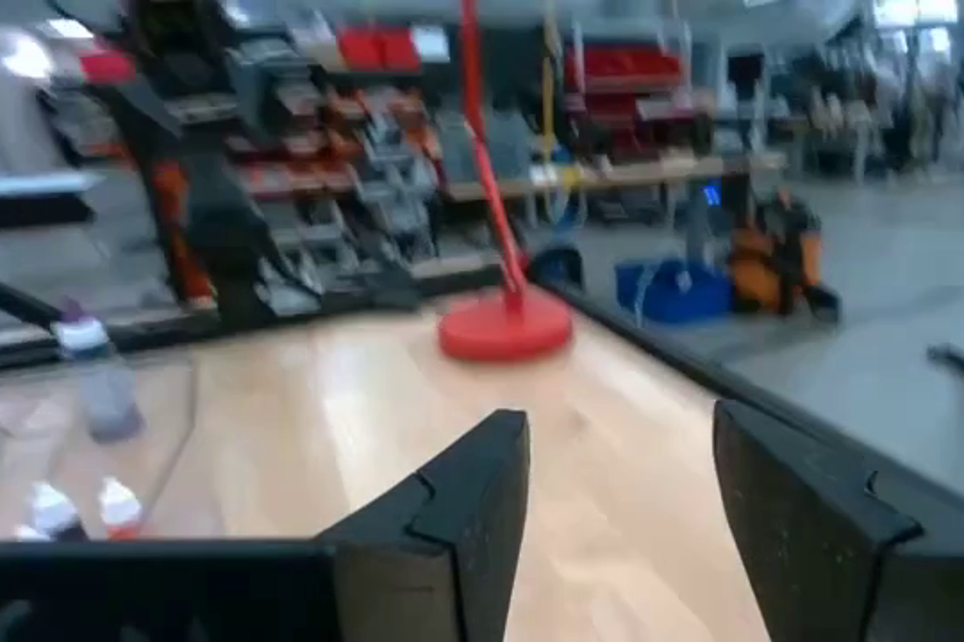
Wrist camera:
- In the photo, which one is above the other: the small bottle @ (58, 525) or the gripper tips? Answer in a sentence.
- The gripper tips appear above the small bottle @ (58, 525) in the photo.
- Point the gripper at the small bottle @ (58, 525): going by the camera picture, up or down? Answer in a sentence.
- That's a move down.
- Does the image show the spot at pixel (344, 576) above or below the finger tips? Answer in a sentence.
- The spot at pixel (344, 576) appears below the finger tips in the image.
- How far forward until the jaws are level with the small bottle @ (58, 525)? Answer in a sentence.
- The small bottle @ (58, 525) is 6.4 inches ahead.
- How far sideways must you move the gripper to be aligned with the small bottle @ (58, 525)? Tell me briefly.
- Probably 11.8 inches left.
